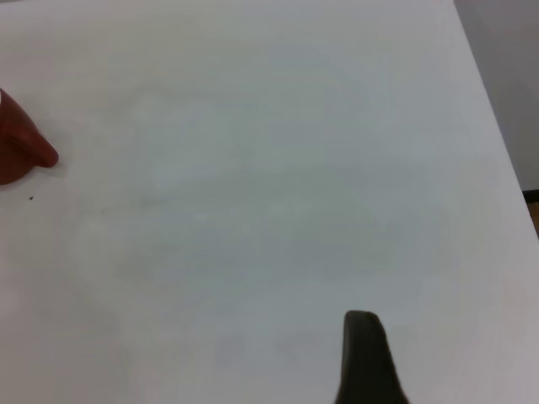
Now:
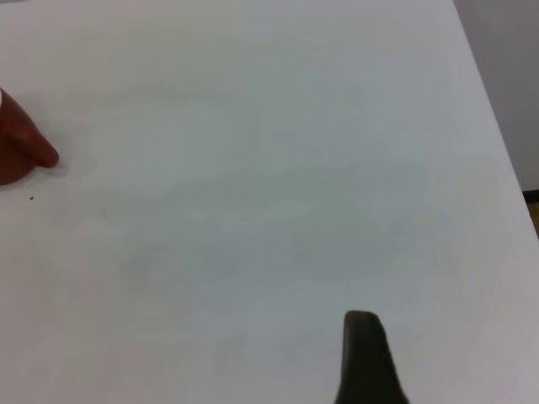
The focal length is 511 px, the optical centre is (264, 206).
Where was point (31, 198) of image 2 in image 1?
[30, 198]
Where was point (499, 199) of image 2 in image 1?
[499, 199]
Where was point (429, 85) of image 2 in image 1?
[428, 84]
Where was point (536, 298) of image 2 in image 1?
[535, 297]
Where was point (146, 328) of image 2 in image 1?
[146, 328]
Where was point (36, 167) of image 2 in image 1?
[35, 167]
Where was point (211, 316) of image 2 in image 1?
[211, 315]
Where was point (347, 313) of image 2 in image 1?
[347, 313]
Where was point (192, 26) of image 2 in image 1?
[191, 26]
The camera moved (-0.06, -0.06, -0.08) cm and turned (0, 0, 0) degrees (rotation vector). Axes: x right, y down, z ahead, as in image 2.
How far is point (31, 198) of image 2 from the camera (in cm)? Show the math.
Same point in image 1: (30, 198)
Lens distortion: small
With the camera's turn undone = (30, 198) rotated by (0, 0, 0) degrees = (30, 198)
Parallax in x = 30 - 31 = -1 px, too small to triangulate
Depth ≈ 55.9 cm
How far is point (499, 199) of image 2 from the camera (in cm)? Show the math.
Same point in image 1: (499, 199)
Lens distortion: small
With the camera's turn undone = (499, 199) rotated by (0, 0, 0) degrees = (499, 199)
Parallax in x = 499 - 499 = 0 px, too small to triangulate
Depth ≈ 52.8 cm
